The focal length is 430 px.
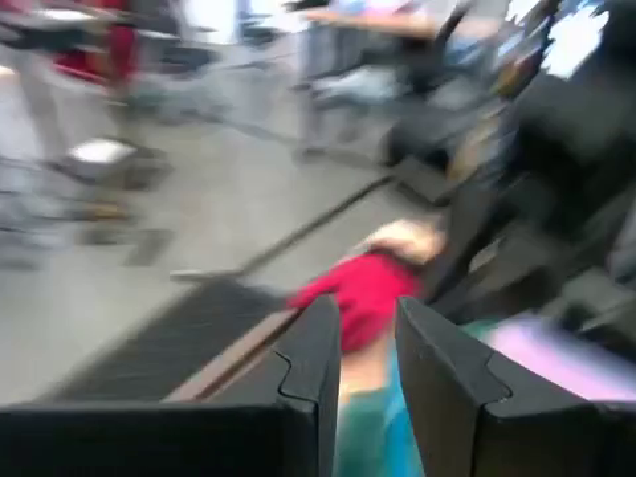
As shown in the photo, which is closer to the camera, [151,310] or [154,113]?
[151,310]

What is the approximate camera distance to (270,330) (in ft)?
2.200

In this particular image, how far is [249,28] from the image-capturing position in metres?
4.211

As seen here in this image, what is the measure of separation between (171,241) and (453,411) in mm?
2383

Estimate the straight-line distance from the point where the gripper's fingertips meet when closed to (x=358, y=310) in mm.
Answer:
543

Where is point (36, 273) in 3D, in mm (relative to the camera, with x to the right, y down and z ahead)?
(-1342, 167, 2073)

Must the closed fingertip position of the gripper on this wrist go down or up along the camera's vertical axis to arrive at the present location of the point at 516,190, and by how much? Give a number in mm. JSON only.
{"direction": "up", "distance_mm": 47}

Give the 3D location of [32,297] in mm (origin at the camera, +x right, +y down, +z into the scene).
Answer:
(-1270, 262, 1933)

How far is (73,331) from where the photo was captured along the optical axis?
1.749 meters

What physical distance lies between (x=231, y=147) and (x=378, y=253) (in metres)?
2.867

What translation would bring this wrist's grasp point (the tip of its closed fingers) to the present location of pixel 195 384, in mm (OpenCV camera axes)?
(-183, 182, 487)

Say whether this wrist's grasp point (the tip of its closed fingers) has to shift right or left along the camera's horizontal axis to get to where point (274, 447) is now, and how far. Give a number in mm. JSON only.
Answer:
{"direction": "left", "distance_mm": 17}

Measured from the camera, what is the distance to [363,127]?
3837mm

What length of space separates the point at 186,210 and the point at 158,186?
391 millimetres

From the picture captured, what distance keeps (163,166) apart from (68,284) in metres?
1.309

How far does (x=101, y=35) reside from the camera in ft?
8.311

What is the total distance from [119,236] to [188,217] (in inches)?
15.06

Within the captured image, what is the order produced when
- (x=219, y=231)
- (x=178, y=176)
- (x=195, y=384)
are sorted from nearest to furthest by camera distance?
(x=195, y=384), (x=219, y=231), (x=178, y=176)

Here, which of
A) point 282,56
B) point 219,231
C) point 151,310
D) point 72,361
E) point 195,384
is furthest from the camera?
point 282,56

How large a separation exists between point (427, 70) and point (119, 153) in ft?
7.061

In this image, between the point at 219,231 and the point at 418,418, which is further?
the point at 219,231

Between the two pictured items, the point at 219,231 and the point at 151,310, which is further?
the point at 219,231

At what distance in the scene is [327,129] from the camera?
3786mm

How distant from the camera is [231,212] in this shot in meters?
2.580

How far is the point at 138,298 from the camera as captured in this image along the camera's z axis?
1926mm

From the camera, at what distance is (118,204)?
262.4 centimetres

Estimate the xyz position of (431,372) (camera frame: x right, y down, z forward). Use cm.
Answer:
(2.0, 2.4, 7.5)
